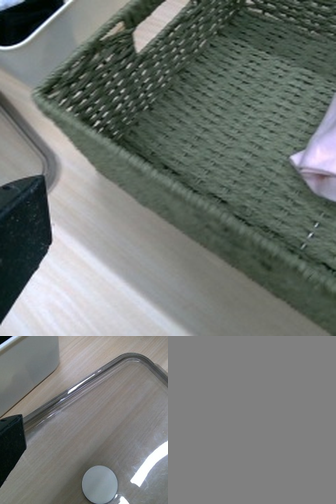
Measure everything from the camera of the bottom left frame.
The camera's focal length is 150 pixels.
Q: Say the depth of the surface at (107, 449). (in millimetres) No need to be exact.
A: 161 mm
Q: Give the depth of the small grey disc at (99, 484) relative to the camera. (in millimetres) No need to be exact.
A: 144 mm
Q: Which is nearest the camera out of the box wall at (6, 388) and the surface at (125, 436)?
A: the box wall at (6, 388)
Q: I'm trying to figure out how much farther back the surface at (117, 471) is than the surface at (29, 348). Any idea (millimetres)? No need to be exact.
A: 25 mm
